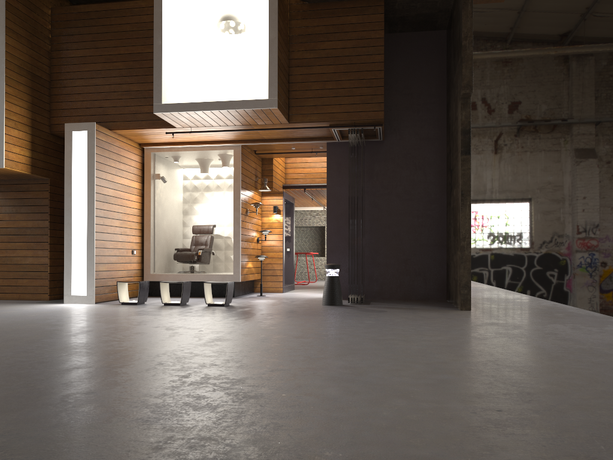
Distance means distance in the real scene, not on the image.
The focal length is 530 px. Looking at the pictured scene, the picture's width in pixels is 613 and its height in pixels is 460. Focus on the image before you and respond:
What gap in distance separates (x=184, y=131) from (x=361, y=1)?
377 cm

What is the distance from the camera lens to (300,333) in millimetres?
5451

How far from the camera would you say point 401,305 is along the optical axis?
29.1 feet

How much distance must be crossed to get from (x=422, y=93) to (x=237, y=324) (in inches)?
245

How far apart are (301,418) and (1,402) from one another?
161 centimetres

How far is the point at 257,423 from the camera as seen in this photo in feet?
8.00

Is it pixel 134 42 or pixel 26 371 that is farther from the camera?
pixel 134 42

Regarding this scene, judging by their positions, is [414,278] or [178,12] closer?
[178,12]

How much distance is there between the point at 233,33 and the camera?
30.1ft

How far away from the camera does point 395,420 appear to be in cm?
249

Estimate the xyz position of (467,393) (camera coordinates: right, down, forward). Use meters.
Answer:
(0.92, 0.78, 3.01)

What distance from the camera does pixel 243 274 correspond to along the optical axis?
34.8 ft

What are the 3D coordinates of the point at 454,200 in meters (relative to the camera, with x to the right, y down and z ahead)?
(2.44, -0.92, 8.77)

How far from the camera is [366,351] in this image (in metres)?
4.39

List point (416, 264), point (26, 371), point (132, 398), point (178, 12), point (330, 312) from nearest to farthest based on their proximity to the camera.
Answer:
point (132, 398)
point (26, 371)
point (330, 312)
point (178, 12)
point (416, 264)

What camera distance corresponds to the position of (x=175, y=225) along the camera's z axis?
1190 cm

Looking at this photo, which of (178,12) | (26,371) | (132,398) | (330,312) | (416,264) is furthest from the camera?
(416,264)

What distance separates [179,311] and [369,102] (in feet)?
14.9

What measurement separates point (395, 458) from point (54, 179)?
9505mm

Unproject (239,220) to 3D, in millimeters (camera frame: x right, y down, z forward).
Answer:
(-1321, -714, 10400)

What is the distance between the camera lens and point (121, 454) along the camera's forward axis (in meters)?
2.05

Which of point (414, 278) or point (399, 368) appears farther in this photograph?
point (414, 278)

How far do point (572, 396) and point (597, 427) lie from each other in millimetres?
573
